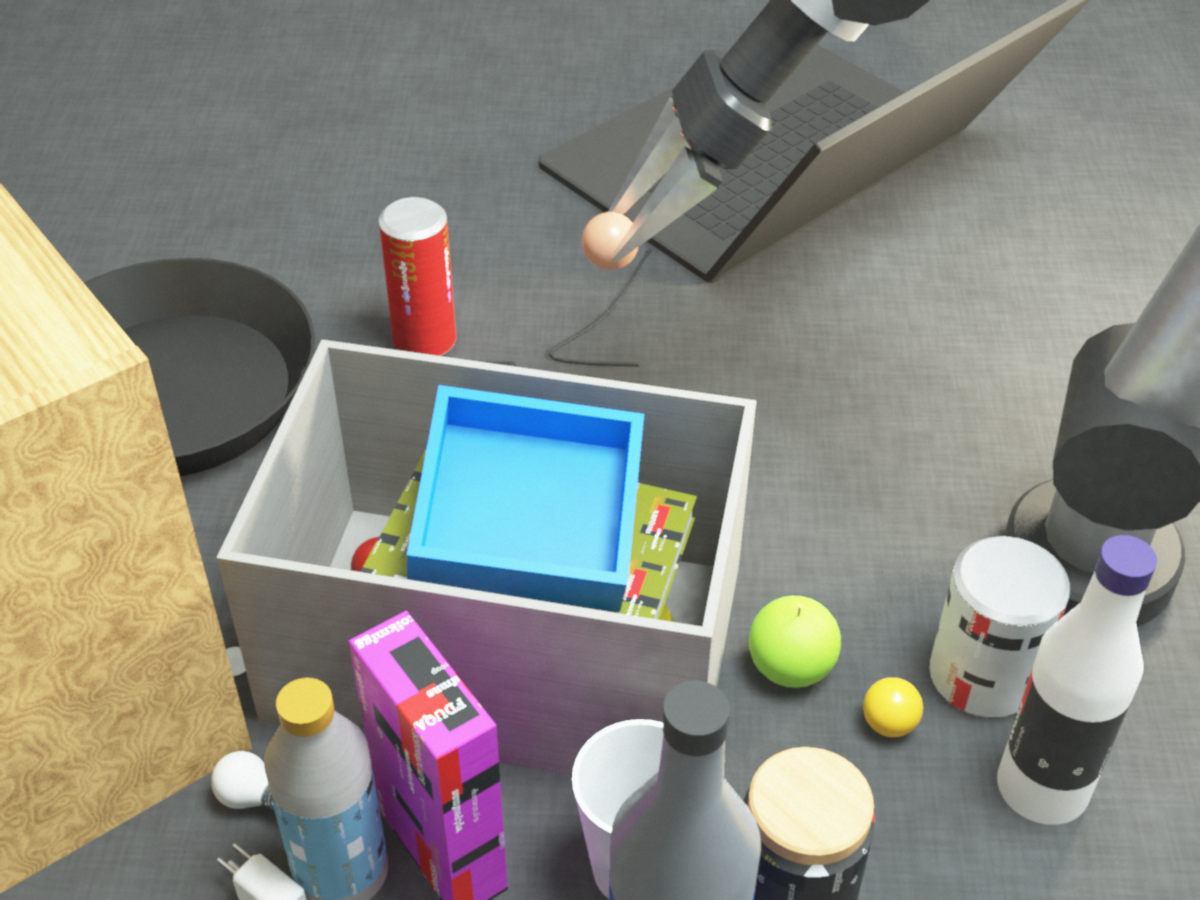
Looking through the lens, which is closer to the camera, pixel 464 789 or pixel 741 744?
pixel 464 789

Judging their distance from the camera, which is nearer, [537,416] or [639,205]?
[537,416]

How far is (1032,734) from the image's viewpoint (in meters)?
0.975

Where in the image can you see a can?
(418, 276)

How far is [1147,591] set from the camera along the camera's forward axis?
1.112 m

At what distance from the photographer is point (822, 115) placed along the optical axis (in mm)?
1560

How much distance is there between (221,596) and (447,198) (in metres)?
0.495

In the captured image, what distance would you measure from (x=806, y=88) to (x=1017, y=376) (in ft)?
1.420

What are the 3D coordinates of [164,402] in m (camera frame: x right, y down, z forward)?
(-0.352, -0.038, 1.283)

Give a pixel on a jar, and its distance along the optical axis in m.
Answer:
(811, 826), 0.872 m

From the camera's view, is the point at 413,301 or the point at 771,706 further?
the point at 413,301

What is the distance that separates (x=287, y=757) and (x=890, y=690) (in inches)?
15.81

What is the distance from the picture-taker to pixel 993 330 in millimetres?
1357

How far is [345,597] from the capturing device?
3.132ft

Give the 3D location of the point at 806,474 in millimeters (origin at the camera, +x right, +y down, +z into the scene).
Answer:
(161, 19, 1237)

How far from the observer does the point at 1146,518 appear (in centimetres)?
105.1

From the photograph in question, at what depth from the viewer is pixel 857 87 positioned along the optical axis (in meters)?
1.595

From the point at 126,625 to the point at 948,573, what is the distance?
0.587m

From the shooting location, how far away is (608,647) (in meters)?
0.938
